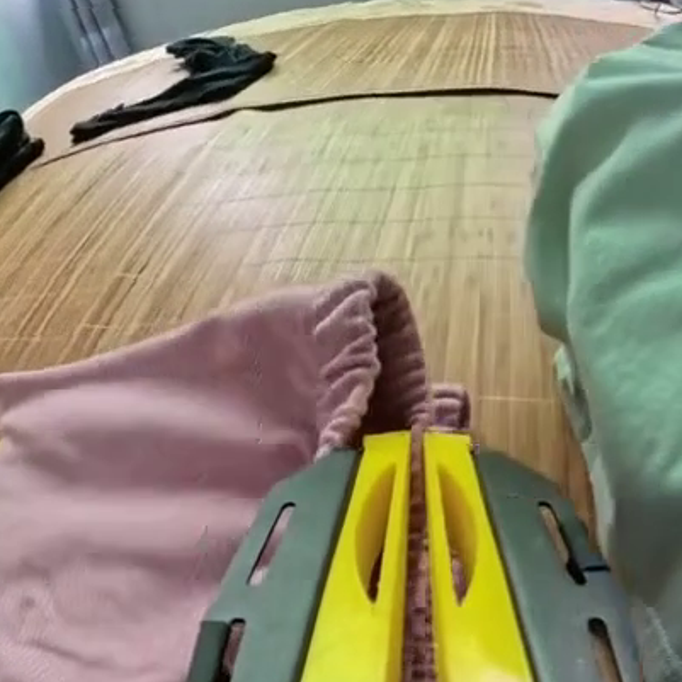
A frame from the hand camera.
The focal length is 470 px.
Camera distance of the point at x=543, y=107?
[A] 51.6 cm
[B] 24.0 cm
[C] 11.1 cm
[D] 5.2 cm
A
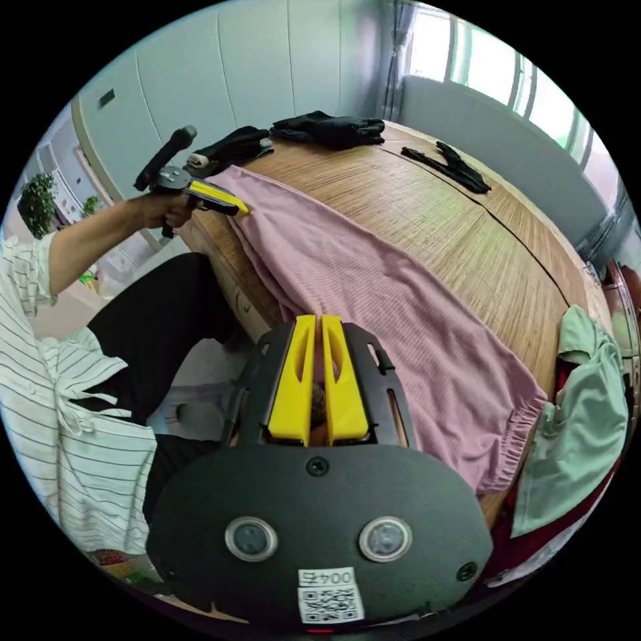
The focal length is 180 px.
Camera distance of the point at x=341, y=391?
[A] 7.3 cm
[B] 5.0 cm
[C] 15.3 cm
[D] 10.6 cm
A
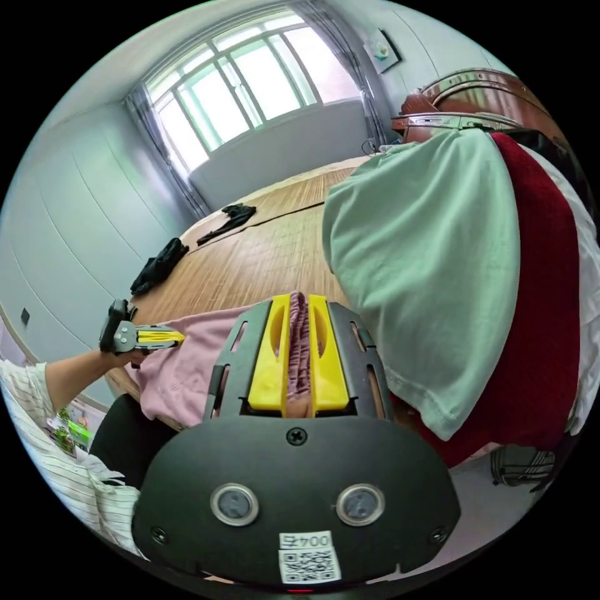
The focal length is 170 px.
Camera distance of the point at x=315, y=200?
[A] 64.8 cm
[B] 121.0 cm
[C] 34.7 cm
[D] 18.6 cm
A
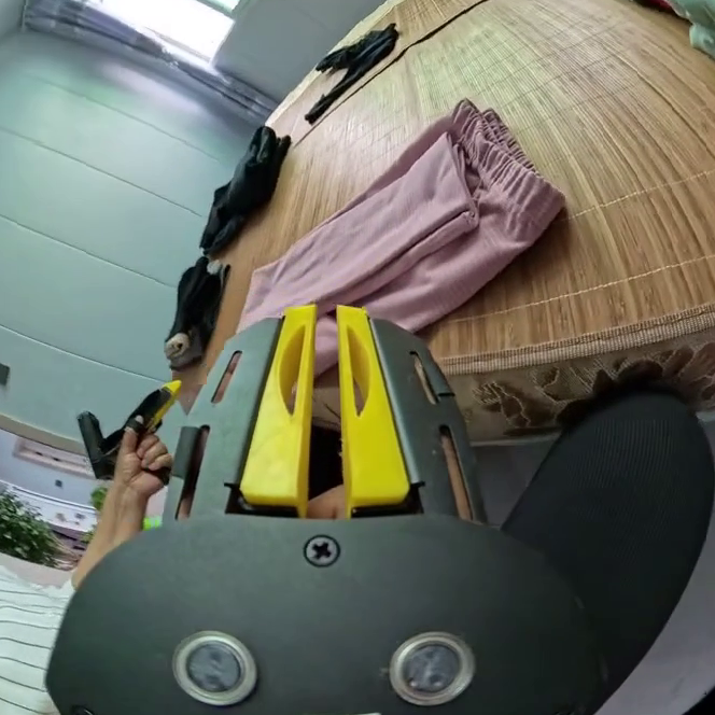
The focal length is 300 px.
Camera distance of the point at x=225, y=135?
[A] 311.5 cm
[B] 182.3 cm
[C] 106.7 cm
B
